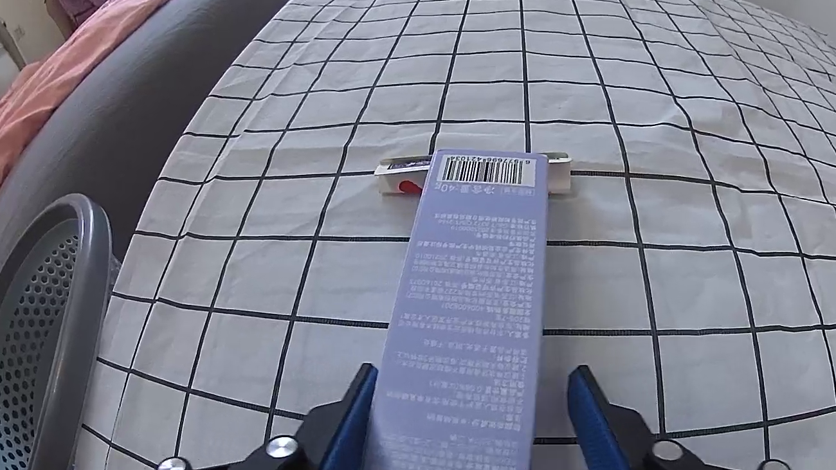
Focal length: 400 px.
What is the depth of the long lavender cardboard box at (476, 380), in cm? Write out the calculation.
Actual span: about 4.2 cm
Endpoints: (380, 366), (536, 389)
Apparent span = sqrt((536 - 380)^2 + (389 - 366)^2) = 158 px
Distance = focal length * actual span / apparent span = 400 * 4.2 / 158 = 10.6 cm
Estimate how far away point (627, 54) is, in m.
0.230
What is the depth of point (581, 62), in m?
0.224
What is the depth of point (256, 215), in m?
0.174
